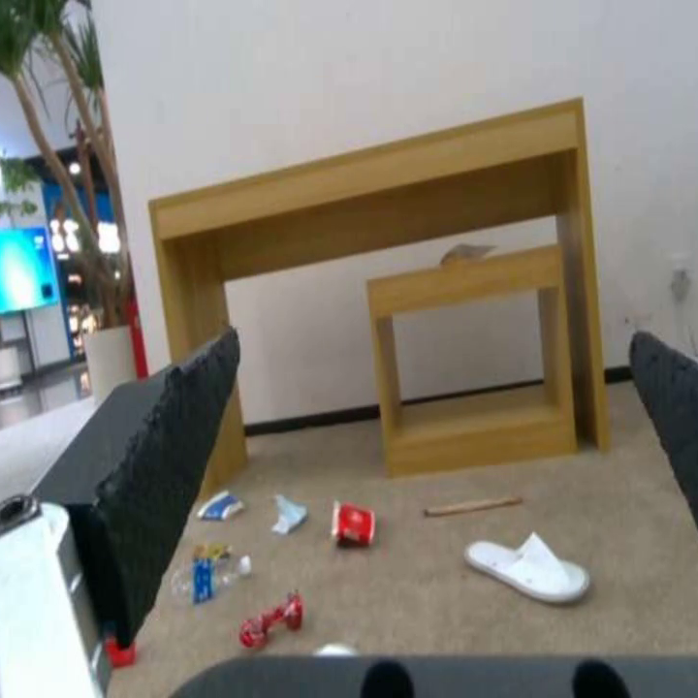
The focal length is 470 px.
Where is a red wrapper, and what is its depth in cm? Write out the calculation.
Pixel: (352, 522)
Edges: (333, 523), (374, 526)
Apparent size = √((374 − 333)² + (526 − 523)²) = 41 px
True size ≈ 10.4 cm
Distance from the camera = focal length × true size ÷ apparent size = 470 × 10.4 ÷ 41 = 119.2 cm
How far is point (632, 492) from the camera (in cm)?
114.0
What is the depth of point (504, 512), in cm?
116.1
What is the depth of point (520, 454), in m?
1.42
